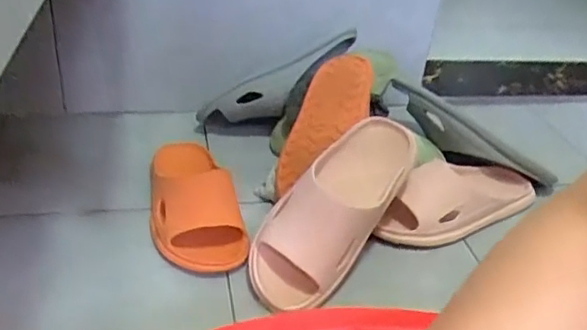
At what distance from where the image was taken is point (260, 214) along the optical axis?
0.743m

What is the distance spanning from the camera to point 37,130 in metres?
0.843

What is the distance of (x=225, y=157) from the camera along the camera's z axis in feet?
2.651

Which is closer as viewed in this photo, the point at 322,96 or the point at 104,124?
the point at 322,96

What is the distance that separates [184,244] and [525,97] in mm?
790

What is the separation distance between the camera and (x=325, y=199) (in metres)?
0.643

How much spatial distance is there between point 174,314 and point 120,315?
0.183 feet

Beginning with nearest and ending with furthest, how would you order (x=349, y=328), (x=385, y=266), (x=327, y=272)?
1. (x=349, y=328)
2. (x=327, y=272)
3. (x=385, y=266)

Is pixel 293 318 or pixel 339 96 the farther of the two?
pixel 339 96

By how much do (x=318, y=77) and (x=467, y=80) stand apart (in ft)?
1.413

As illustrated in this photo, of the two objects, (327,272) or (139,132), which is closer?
(327,272)

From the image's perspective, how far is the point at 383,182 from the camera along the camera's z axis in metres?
0.674

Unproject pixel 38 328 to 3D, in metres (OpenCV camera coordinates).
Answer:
(-0.252, 0.162, 0.563)

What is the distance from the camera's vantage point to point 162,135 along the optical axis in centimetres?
95.7

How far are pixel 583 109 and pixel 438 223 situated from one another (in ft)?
2.000

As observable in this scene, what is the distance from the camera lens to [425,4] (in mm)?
1026

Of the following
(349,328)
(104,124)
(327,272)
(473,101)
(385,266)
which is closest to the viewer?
(349,328)

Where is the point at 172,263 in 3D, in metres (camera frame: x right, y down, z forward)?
(-0.135, 0.110, 0.636)

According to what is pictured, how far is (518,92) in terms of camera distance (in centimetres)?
113.9

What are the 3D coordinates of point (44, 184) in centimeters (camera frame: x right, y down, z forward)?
(-34.2, 2.7, 78.1)

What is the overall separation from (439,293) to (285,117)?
0.376 meters

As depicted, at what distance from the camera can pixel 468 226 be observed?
2.388ft

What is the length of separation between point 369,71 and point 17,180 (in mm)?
502
